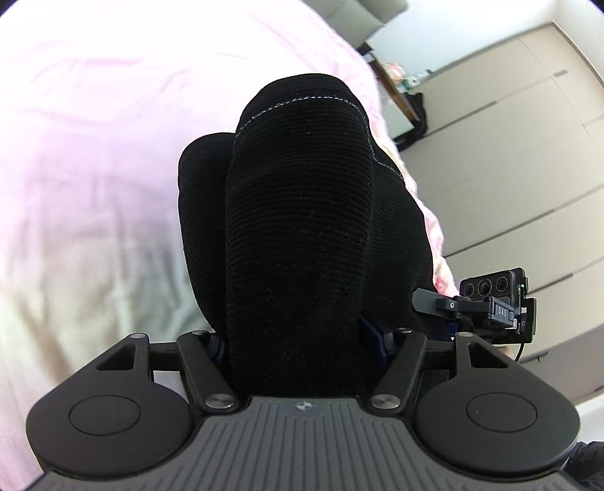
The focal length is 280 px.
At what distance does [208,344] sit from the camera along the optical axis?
10.1 centimetres

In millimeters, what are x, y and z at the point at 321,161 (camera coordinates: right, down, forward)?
(6, -32, 96)

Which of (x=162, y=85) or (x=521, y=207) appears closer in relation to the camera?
(x=162, y=85)

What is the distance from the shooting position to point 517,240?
4.607ft

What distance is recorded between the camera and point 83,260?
168 millimetres

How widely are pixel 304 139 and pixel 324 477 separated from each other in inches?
3.96

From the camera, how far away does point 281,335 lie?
96mm

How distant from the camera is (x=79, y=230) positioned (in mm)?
170

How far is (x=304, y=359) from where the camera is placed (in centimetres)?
9.9

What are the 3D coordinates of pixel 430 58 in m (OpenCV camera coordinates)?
(0.931, -1.423, 1.541)

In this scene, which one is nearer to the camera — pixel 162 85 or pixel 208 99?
pixel 162 85

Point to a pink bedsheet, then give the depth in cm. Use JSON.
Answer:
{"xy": [94, 151], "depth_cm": 19.4}

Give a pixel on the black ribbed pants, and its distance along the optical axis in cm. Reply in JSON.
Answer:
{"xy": [302, 234], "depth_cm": 9.5}

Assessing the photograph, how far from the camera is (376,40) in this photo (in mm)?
1350

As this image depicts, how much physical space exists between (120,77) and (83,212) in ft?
0.601

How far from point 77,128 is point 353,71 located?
994 millimetres

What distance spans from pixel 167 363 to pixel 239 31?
658 millimetres

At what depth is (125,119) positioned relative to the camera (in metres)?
0.225
